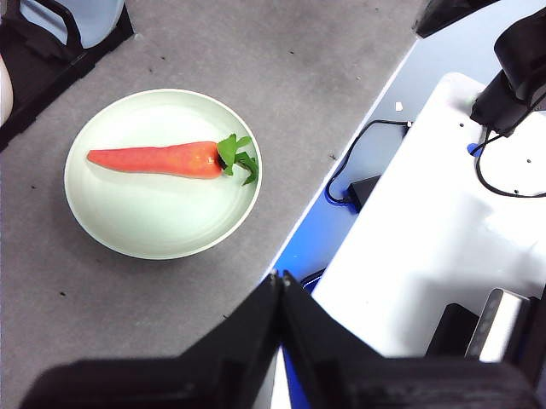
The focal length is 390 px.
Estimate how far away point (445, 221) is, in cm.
44.3
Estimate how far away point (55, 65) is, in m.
0.464
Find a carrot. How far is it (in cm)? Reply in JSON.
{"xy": [158, 158], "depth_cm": 40.3}
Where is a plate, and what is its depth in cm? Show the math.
Location: (154, 217)
Opposite edges: (64, 174), (261, 174)
Size in the image = 261 − 64 = 197 px
Real size ≈ 19.9 cm
Distance = focal length × real size ÷ size in the image = 390 × 19.9 ÷ 197 = 39.4 cm
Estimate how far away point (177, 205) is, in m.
0.416
